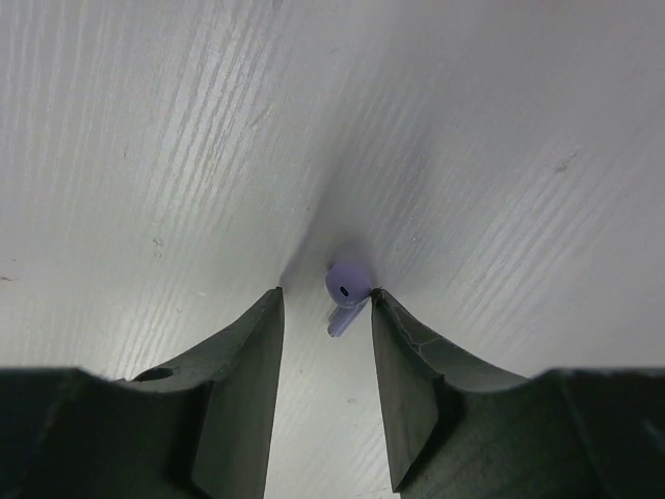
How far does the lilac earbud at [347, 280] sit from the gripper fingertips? Around 1.1 cm, I'd say.
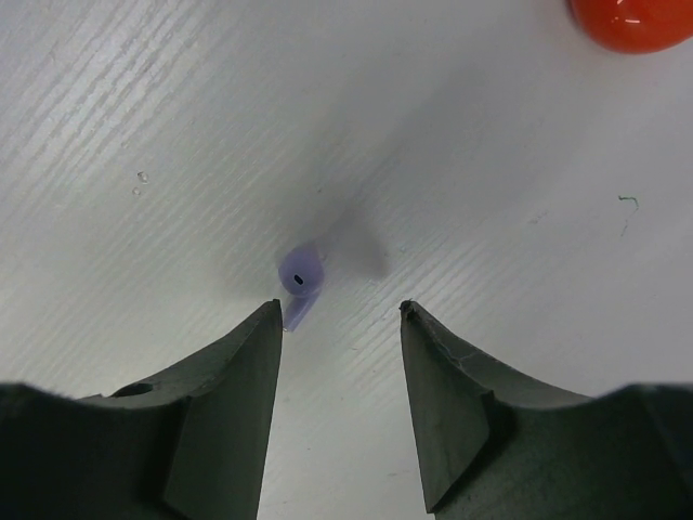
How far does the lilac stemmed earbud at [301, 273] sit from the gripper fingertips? Around 2.0 cm, I'd say.
